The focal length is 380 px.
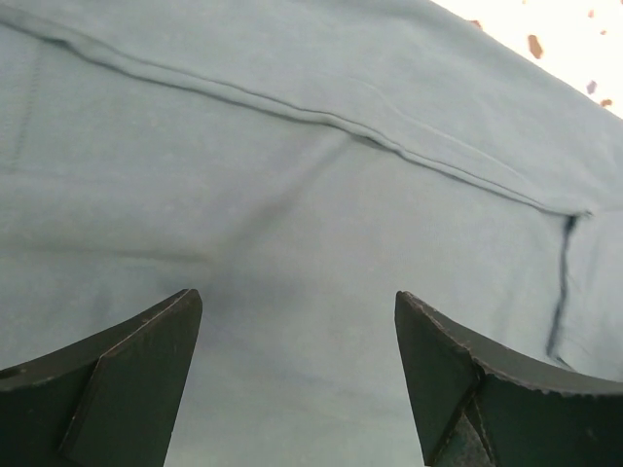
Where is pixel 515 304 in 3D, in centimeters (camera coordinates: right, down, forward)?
(15.1, 5.1, 28.8)

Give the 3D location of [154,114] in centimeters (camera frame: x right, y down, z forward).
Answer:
(-8.5, -6.3, 19.5)

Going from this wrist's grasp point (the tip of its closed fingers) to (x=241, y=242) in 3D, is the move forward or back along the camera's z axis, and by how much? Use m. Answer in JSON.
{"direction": "forward", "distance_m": 0.064}

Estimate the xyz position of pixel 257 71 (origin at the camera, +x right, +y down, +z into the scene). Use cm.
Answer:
(-3.4, -9.4, 21.5)

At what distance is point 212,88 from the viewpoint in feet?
0.668

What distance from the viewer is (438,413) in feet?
0.318

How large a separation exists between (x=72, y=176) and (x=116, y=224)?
30mm

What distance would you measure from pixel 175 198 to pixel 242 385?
10.9 centimetres

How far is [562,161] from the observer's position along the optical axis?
1.008 feet

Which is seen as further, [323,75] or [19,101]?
[323,75]

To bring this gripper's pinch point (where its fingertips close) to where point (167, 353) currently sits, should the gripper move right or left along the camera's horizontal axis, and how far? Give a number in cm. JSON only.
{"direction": "left", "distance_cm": 3.7}

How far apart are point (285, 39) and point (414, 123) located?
9.8cm

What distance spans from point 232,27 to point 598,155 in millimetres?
315

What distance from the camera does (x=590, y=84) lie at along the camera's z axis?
32.1 centimetres

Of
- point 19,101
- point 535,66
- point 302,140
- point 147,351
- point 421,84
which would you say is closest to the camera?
point 147,351

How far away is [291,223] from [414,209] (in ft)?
0.283

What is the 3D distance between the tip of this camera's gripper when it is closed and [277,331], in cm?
7.9

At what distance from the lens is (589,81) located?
0.321 metres

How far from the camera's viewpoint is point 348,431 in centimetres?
23.6

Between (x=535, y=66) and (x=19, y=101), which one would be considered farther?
(x=535, y=66)

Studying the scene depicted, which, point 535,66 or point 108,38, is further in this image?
point 535,66

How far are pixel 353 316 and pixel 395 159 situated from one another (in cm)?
10.6

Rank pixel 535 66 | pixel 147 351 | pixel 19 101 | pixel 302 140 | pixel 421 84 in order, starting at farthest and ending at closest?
pixel 535 66 → pixel 421 84 → pixel 302 140 → pixel 19 101 → pixel 147 351

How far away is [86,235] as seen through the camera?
0.185m

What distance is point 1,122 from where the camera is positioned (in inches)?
6.75

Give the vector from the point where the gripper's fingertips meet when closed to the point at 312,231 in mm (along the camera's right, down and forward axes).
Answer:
(5, -28, 80)

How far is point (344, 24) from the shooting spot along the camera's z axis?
0.772ft
